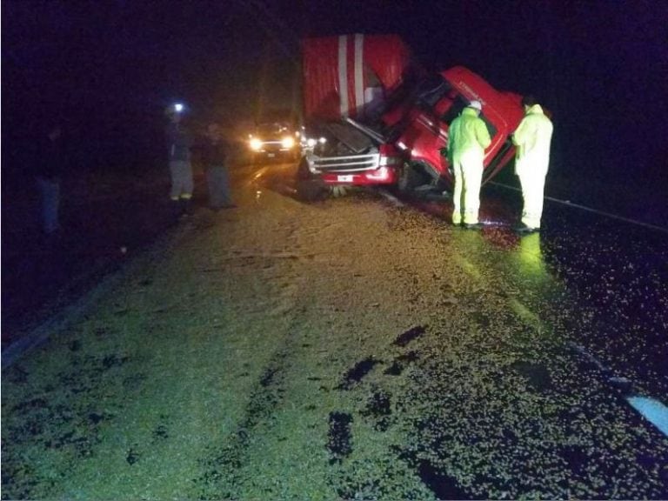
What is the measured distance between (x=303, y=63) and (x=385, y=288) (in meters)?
9.41

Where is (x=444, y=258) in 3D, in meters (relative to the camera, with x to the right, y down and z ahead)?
(1.38, 0.10, 8.60)

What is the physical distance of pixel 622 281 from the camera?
747cm

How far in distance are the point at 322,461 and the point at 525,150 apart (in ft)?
24.1

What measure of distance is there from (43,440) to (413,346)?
2.78 m

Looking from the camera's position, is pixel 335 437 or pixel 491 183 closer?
pixel 335 437

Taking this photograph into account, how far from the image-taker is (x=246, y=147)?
30.7 meters

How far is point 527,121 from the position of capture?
995 cm

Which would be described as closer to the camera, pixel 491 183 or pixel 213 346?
pixel 213 346

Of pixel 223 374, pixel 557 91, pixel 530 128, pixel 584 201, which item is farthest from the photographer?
pixel 557 91

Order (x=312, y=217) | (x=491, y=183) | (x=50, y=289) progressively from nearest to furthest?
(x=50, y=289), (x=312, y=217), (x=491, y=183)

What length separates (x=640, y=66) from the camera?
21.1 metres

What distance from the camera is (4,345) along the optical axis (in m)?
5.98

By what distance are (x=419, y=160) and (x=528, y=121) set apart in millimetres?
3551

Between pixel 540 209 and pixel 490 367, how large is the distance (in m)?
5.81

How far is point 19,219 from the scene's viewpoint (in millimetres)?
13219

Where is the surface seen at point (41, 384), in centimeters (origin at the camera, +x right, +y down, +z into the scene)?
(-216, 99, 511)

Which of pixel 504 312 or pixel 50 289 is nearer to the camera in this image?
pixel 504 312

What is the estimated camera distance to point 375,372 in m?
5.04

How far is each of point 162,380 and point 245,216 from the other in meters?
7.74

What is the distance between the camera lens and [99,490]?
143 inches

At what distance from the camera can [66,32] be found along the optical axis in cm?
3238

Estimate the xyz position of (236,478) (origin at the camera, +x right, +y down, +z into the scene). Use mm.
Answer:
(-521, 1215, 3689)
